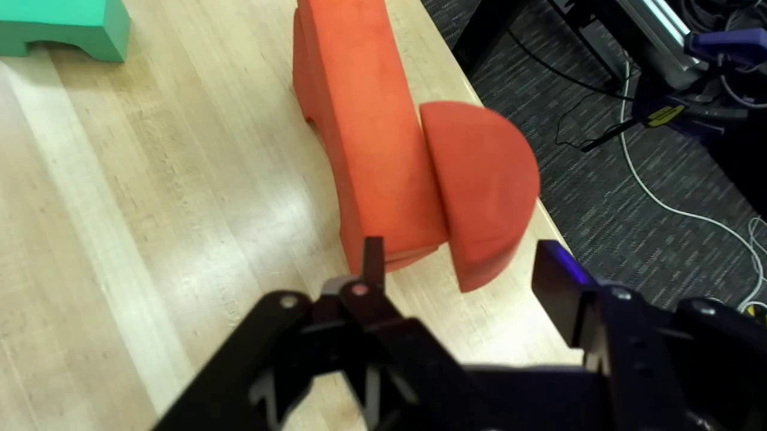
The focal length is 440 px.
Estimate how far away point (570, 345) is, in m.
0.138
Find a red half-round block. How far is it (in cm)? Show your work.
Position in the image: (489, 179)
Edge pixels: (470, 105), (507, 266)
Size in the image = sqrt((507 - 470)**2 + (266 - 105)**2) = 165 px
True size ~ 7.5 cm
Distance from the camera = focal length * true size / size in the image = 440 * 7.5 / 165 = 20.0 cm
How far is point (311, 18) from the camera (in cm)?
20.3
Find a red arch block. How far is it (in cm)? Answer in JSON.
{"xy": [371, 120], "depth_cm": 19.7}
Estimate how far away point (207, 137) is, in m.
0.300
